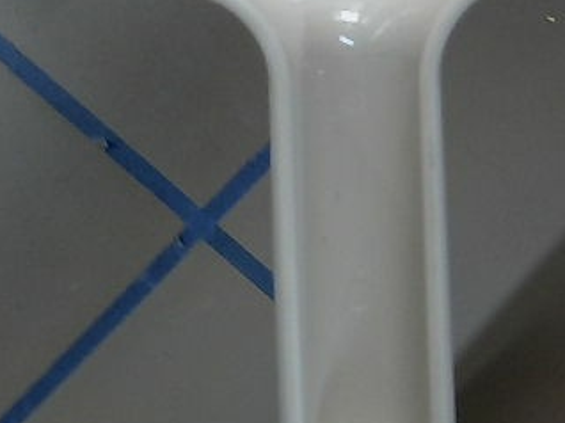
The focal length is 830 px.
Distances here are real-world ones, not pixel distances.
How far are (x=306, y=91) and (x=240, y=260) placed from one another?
0.788ft

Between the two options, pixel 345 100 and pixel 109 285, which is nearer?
pixel 345 100

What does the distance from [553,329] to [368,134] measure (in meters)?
0.270

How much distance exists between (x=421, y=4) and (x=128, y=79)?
0.233 meters

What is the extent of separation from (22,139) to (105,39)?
0.060 metres

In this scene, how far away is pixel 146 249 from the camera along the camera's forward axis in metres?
0.386

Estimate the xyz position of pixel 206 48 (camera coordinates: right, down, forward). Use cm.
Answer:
(-3.3, -7.1, 36.2)

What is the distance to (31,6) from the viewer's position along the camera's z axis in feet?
1.184

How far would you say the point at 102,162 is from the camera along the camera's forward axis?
37.7 centimetres

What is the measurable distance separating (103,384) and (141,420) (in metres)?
0.025

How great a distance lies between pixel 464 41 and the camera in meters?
0.357

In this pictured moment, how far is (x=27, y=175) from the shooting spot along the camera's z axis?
380 mm

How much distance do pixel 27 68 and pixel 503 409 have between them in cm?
27.2

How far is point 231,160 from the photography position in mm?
374

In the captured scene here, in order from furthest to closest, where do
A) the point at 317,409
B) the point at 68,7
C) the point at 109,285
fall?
the point at 109,285 → the point at 68,7 → the point at 317,409

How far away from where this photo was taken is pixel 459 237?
0.377 m

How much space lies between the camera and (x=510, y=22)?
13.95 inches

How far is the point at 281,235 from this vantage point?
0.492 feet

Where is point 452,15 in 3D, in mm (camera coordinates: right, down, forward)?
(31, -36, 151)

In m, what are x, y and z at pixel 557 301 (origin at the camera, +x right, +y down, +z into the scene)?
(0.128, 0.042, 0.383)

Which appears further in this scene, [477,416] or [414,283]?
[477,416]

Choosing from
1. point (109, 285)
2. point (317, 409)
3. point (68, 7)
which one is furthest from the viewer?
point (109, 285)

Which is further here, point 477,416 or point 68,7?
point 477,416
